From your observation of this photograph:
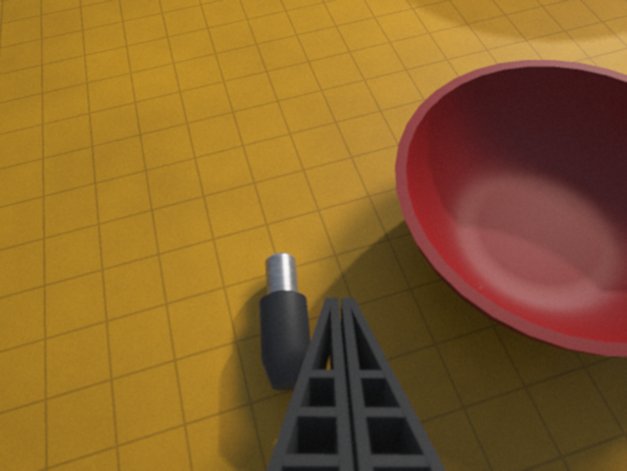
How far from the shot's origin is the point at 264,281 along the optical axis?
0.14 meters

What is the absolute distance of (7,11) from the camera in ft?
0.72

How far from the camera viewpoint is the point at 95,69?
198 millimetres

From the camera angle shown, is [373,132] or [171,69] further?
[171,69]

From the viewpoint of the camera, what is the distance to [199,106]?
184 millimetres

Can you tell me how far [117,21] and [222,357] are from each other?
0.543 feet

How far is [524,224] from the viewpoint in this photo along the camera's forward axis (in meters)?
0.15

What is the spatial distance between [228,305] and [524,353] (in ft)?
0.28

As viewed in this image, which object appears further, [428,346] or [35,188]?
[35,188]

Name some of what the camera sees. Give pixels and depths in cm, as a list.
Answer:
- bowl (526,198): 15.2 cm
- plug (283,323): 12.4 cm

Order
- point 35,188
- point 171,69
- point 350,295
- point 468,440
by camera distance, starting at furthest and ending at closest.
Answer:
point 171,69, point 35,188, point 350,295, point 468,440

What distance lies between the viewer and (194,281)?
5.75 inches

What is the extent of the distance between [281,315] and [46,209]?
3.75 inches

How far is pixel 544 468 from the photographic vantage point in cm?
11.7

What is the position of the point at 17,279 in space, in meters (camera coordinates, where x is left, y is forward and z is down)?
(0.093, 0.149, 0.014)

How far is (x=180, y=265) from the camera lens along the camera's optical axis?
5.87 inches

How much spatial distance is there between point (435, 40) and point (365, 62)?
1.26 inches

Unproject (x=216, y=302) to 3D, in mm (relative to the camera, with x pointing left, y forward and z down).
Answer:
(29, 142, 20)
